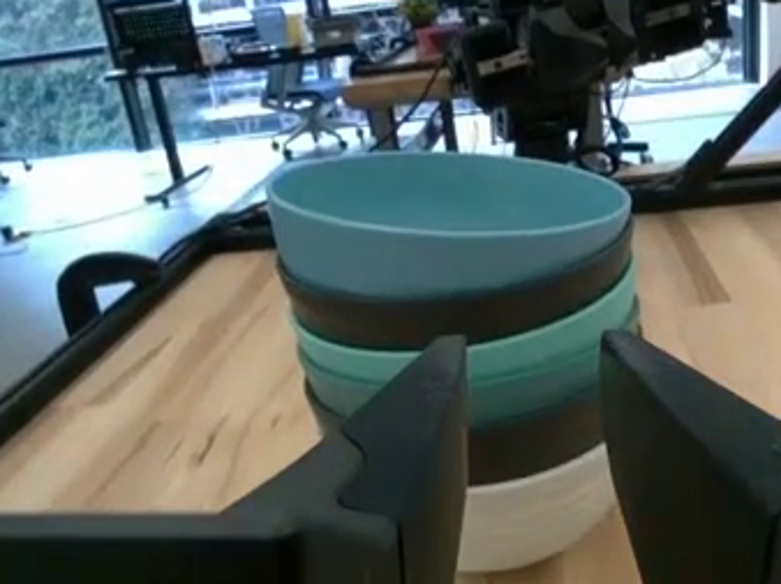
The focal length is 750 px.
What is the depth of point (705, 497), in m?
0.070
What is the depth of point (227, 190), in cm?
474.9
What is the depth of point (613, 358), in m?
0.099
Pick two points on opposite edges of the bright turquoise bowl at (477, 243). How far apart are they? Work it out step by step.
True size ≈ 12.6 cm
Opposite edges: (273, 225), (622, 225)
Size in pixels = 622 − 273 = 349 px
